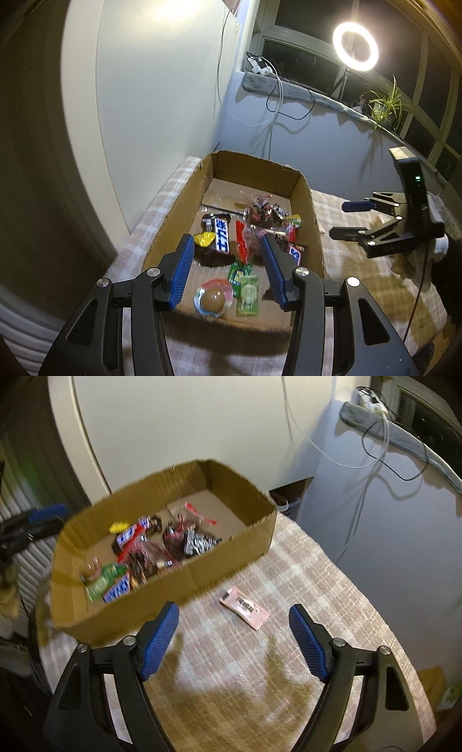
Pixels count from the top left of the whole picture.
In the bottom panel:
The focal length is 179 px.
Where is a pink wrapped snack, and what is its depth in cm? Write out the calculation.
Position in the image: (245, 607)
Endpoints: (225, 592), (264, 623)
Apparent size = √((264 − 225)² + (623 − 592)²) = 50 px
Actual size ≈ 4.9 cm
Distance from the camera = focal length × actual size ÷ apparent size = 179 × 4.9 ÷ 50 = 17.5 cm
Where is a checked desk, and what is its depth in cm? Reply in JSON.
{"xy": [318, 584], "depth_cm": 18.5}
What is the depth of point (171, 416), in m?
0.22
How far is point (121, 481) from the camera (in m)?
0.26
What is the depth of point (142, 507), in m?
0.24
